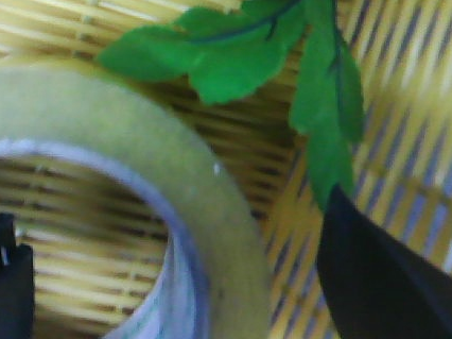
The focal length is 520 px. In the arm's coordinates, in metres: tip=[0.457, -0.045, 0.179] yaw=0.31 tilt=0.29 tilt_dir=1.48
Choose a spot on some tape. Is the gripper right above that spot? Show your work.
Tape: at (202, 320)
Where the gripper would land: (175, 249)
Error right in the picture ≈ 0.006 m
Error up in the picture ≈ -0.018 m
Picture right, in the arm's axes = (cos(yaw), sin(yaw)) = (cos(0.31), sin(0.31)) = (0.952, 0.305)
Picture up, in the arm's axes = (-sin(yaw), cos(yaw)) = (-0.305, 0.952)
Move = error right × picture right + error up × picture up = 0.006 × (0.952, 0.305) + (-0.018) × (-0.305, 0.952) = (0.011, -0.015) m
Target = tip + move = (0.457, -0.045) + (0.011, -0.015) = (0.468, -0.060) m
Distance to move = √(0.011² + (-0.015)²) = 0.019 m
Lined up (within 0.02 m)? 0.019 < 0.02, so yes
